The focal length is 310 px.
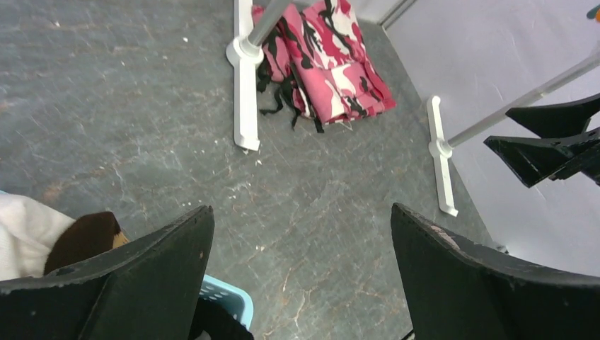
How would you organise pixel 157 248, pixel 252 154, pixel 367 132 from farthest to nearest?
pixel 367 132 > pixel 252 154 > pixel 157 248

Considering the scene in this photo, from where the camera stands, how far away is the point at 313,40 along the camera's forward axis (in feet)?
2.04

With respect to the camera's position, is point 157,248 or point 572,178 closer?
point 157,248

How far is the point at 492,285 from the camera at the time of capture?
0.07m

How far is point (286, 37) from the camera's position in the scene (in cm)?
54.4

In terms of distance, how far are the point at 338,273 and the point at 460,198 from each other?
0.47 metres

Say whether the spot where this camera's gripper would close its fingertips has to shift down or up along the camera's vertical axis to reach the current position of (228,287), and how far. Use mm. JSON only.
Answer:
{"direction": "down", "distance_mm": 89}

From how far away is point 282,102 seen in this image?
1.767 ft

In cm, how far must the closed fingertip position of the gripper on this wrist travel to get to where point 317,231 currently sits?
33.2

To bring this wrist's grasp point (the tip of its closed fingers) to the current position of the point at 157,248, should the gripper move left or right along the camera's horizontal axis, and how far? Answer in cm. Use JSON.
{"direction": "left", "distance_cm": 4.2}

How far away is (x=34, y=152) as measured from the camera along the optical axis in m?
0.31

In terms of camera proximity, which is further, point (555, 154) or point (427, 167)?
point (427, 167)

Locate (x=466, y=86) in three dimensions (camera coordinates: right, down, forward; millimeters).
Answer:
(430, -224, 807)

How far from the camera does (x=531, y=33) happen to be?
2.268 feet

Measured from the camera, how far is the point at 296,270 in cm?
42.5

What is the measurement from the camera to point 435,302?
9.7cm

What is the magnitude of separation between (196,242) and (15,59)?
376 mm

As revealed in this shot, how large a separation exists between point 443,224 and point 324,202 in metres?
0.33

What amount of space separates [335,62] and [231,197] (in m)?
0.37

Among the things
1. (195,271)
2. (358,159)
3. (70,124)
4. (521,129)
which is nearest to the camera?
(195,271)

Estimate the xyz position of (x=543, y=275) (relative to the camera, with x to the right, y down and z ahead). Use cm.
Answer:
(5.0, 2.2, 6.3)

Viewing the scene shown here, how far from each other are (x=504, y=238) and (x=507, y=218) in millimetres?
56

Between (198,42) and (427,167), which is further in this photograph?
(427,167)

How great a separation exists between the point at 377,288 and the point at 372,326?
0.06 metres

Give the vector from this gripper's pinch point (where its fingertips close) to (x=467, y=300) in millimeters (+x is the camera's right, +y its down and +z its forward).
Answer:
(44, 15, -71)

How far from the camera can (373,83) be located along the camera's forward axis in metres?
0.67

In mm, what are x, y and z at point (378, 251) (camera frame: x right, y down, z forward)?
(127, 139, 528)
